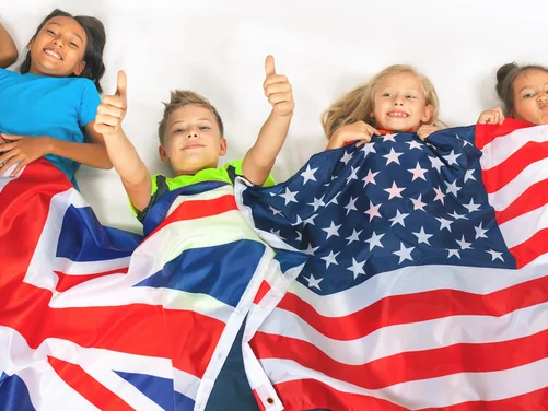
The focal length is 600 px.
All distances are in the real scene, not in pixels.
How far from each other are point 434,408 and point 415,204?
42cm

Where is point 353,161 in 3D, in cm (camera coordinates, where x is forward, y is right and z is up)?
(134, 18, 10)

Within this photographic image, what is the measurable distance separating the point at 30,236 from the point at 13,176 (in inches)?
6.7

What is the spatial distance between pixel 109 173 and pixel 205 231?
42 cm

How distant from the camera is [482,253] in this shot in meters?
1.22

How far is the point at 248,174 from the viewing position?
135 centimetres

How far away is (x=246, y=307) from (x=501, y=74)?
3.52ft

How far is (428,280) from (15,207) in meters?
0.84

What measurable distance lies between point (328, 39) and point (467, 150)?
606 mm

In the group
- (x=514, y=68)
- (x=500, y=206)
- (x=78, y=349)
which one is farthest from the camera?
(x=514, y=68)

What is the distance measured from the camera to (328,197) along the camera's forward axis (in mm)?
1314

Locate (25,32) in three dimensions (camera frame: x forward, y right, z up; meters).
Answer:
(1.68, -0.71, 0.50)

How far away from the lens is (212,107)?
1.51m

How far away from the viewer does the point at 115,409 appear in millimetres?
1052

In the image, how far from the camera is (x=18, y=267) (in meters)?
1.13

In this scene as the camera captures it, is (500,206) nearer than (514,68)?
Yes

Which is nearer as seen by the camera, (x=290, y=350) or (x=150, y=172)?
(x=290, y=350)

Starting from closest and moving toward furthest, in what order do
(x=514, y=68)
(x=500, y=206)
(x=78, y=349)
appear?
(x=78, y=349)
(x=500, y=206)
(x=514, y=68)

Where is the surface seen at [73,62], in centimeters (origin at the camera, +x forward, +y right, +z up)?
(158, -54, 38)

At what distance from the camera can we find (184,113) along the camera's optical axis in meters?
1.42

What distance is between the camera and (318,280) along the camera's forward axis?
48.0 inches

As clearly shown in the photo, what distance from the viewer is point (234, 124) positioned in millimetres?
1618

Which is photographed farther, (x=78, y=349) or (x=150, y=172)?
(x=150, y=172)
